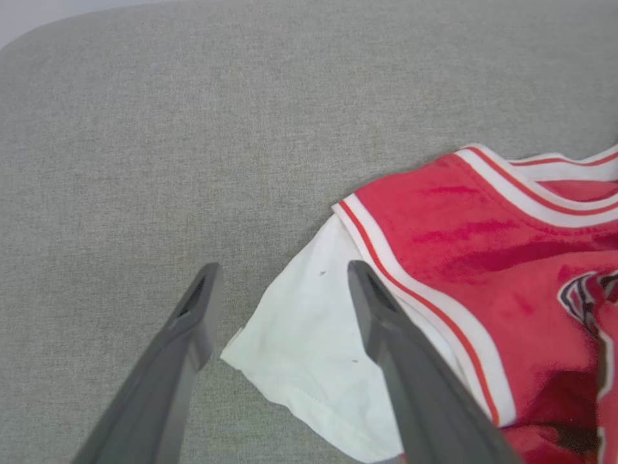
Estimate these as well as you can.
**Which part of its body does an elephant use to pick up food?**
Its trunk.

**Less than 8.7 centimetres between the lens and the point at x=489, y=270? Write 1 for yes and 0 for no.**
0

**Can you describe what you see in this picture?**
Red clothing with white trim and a white sleeve-like part lies on a grey fabric surface, with two dark gripper fingers in front.

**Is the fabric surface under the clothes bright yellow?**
No, it's grey.

